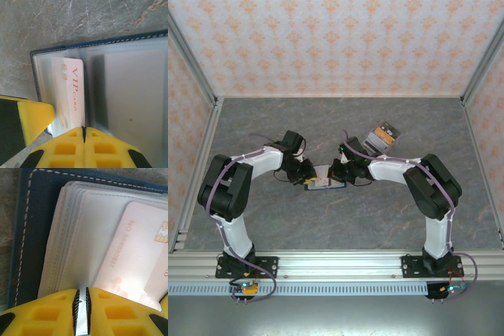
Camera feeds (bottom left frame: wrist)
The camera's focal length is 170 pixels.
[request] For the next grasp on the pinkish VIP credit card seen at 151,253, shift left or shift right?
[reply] right
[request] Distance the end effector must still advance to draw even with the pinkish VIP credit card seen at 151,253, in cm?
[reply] approximately 1cm
